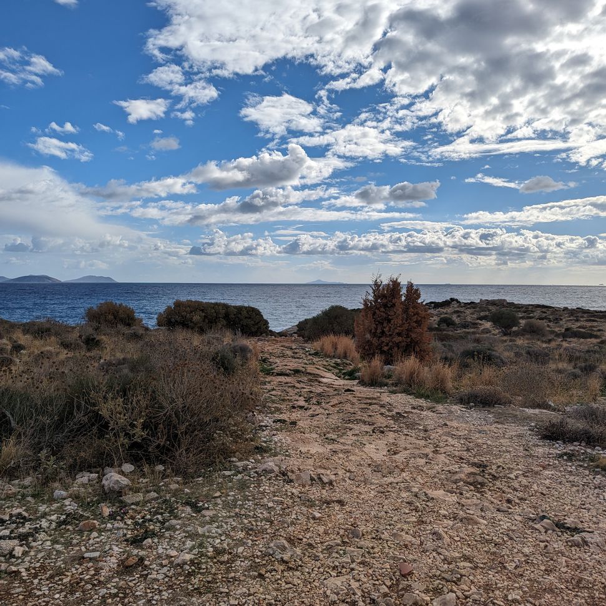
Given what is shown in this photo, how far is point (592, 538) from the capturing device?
11.8 feet

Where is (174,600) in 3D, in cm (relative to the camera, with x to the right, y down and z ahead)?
(-79, 181, 273)

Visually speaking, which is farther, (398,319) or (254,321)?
(254,321)

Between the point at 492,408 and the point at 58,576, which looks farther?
the point at 492,408

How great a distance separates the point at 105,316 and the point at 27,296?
67.3m

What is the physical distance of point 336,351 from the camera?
49.8 ft

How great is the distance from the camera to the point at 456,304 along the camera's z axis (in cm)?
5141

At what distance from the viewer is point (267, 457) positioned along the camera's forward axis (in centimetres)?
529

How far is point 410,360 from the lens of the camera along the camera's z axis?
432 inches

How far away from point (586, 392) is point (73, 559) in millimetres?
10248

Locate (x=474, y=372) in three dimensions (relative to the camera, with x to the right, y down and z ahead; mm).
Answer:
(4323, 1745, 11258)

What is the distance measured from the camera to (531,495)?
177 inches

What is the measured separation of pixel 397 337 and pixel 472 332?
17.1 metres

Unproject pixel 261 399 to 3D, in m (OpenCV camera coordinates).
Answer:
(-0.74, 1.71, 7.93)

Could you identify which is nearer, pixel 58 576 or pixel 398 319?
pixel 58 576

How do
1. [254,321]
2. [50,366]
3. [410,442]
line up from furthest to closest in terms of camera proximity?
[254,321] → [50,366] → [410,442]

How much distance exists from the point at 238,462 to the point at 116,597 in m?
2.35

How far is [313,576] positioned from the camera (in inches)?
119

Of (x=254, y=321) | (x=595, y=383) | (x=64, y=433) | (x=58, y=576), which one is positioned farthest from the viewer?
(x=254, y=321)

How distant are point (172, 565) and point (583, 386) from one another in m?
10.5

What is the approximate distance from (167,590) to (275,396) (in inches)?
222

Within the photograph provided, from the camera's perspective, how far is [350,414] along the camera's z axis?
7.48m

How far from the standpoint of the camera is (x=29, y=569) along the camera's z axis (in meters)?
2.98
